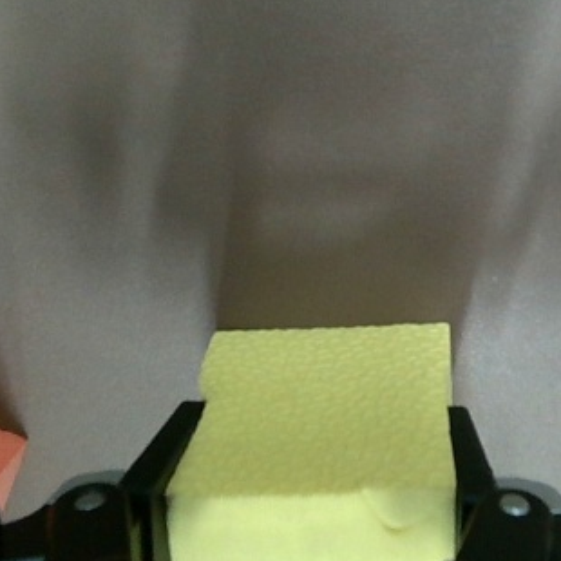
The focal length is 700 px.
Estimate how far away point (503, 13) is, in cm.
15.0
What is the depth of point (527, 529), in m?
0.108
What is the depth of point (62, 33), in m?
0.157
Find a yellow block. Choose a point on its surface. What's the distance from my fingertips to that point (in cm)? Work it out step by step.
Where the fingertips would meet: pixel (323, 463), depth ≈ 16.4 cm
Yellow block: pixel (312, 489), depth ≈ 12.3 cm
Ahead = object depth − fingertip depth = 12.3 − 16.4 = -4.1 cm
Right of the fingertips ≈ 0.1 cm
Down from the fingertips ≈ -1.1 cm
Straight-line distance = √(ahead² + right² + down²) = √((-4.1)² + 0.1² + (-1.1)²) = 4.2 cm
